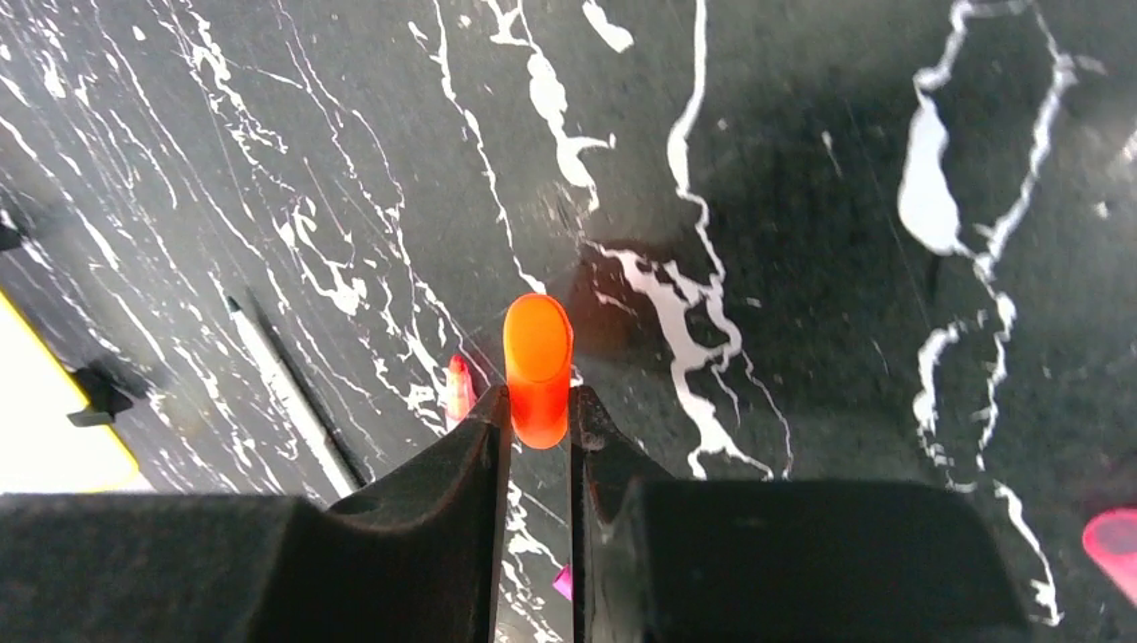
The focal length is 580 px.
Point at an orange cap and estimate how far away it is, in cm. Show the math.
Location: (538, 331)
Edge pixels: (537, 294), (537, 448)
Size in pixels = 448 - 294 = 154 px
True size: about 3.5 cm
Distance from the camera = focal length * true size / size in pixels = 580 * 3.5 / 154 = 13.2 cm
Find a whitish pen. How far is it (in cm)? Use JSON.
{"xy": [274, 371], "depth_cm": 26.5}
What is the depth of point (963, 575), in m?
0.032
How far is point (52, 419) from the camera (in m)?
0.448
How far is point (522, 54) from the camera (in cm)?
12.1
